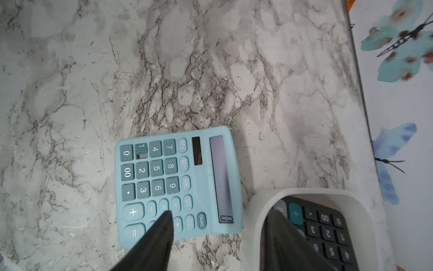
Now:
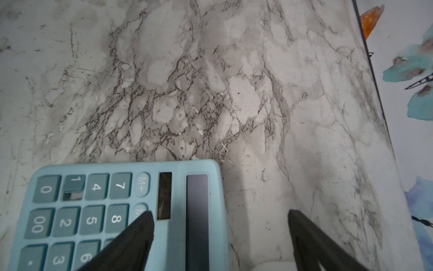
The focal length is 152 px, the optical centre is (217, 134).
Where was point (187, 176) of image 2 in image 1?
[210, 137]
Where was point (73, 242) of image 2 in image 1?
[148, 181]
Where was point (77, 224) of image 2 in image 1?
[148, 171]
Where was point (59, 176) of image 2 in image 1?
[131, 145]
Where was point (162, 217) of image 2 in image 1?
[198, 163]
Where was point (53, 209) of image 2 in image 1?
[133, 163]
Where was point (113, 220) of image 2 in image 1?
[169, 167]
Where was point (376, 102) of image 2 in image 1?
[352, 70]
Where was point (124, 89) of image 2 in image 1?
[155, 83]
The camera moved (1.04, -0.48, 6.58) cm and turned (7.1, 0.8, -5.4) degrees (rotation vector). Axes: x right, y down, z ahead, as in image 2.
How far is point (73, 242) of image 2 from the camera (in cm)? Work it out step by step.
Same point in image 1: (148, 181)
Lens distortion: small, but non-square pixels can throw off triangulation
Estimated depth: about 10.2 cm
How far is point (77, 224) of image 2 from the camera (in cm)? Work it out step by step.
Same point in image 1: (148, 171)
Lens distortion: small, but non-square pixels can throw off triangulation
Estimated depth: about 10.5 cm
